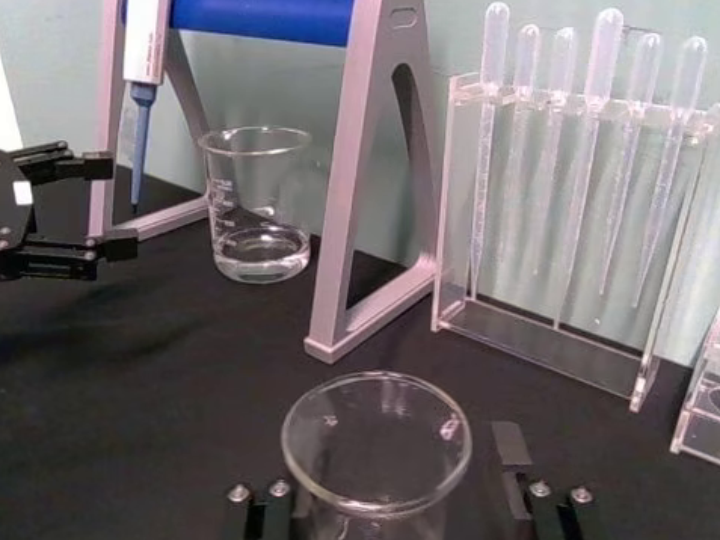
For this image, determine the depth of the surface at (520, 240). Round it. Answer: Roughly 46 cm from the viewpoint.
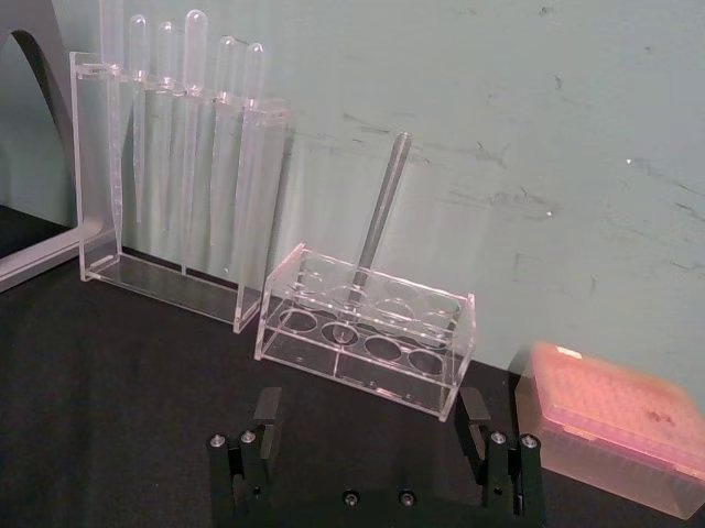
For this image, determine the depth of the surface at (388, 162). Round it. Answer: Roughly 36 cm from the viewpoint.
